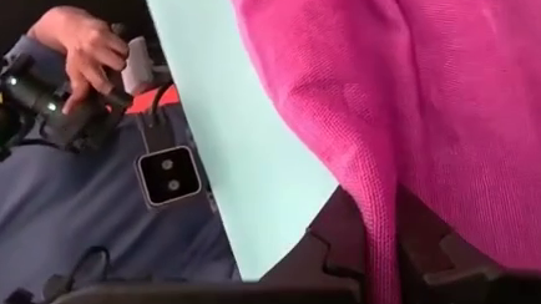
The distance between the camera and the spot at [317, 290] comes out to 0.036 m.
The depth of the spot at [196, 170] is 0.368 m.
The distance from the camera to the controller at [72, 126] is 0.463 m.
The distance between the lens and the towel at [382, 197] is 0.088 m.
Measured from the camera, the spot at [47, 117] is 0.466 m away.
